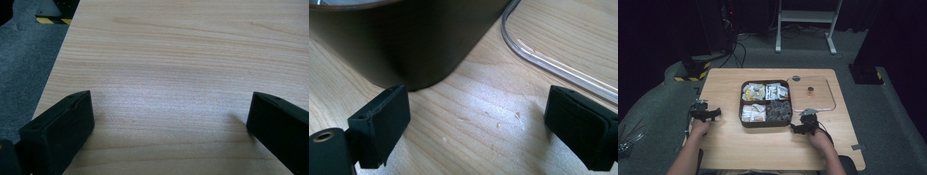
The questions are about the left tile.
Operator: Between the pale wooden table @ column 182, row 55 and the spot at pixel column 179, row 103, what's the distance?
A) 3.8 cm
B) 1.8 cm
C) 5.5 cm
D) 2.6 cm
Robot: A
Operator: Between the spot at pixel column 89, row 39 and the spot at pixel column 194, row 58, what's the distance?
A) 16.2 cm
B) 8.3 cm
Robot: B
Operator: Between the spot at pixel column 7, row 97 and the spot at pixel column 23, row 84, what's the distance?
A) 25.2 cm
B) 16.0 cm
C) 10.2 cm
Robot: C
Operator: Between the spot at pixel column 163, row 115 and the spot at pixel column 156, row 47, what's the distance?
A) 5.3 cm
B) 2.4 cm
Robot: A
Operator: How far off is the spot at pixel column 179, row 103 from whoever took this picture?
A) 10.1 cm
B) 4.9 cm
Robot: A
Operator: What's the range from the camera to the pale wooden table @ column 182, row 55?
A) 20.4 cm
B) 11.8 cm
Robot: B
